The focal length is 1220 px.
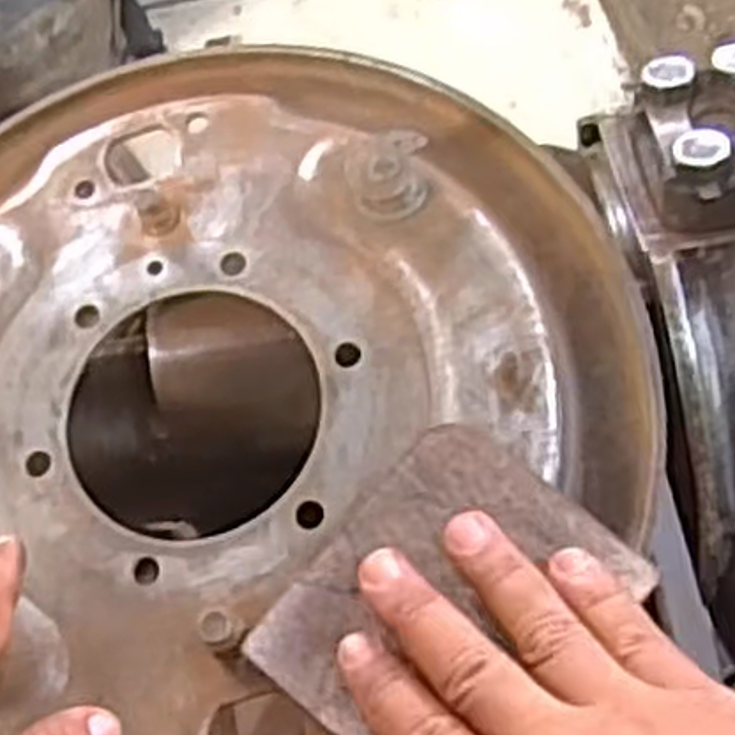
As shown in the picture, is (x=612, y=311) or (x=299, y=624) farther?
(x=612, y=311)

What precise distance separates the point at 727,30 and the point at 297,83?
1.855 feet

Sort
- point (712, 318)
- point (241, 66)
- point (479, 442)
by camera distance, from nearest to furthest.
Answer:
1. point (479, 442)
2. point (712, 318)
3. point (241, 66)

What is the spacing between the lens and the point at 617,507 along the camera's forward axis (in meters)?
0.399

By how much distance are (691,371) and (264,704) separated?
0.177 meters

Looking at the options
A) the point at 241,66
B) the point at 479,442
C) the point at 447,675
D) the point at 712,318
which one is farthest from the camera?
the point at 241,66

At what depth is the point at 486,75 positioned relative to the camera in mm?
913

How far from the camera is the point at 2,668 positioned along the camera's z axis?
15.37 inches

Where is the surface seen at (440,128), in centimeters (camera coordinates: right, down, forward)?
(2.8, -9.1, 46.0)

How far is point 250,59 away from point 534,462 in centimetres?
20.0

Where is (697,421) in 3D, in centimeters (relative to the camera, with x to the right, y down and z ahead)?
(11.0, 1.8, 42.1)

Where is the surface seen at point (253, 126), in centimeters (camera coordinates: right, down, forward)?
(-4.4, -9.2, 46.1)

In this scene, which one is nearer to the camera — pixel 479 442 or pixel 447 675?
pixel 447 675

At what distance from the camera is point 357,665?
36.6 cm

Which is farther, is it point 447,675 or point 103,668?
point 103,668

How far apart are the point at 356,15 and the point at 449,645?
0.675 meters

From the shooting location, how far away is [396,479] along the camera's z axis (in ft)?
1.275

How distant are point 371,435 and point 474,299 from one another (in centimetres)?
5.9

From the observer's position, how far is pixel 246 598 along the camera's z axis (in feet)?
1.292

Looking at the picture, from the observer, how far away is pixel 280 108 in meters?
0.465

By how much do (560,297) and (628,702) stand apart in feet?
0.498

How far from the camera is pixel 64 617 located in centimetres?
39.9

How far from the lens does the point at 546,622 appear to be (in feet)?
1.163
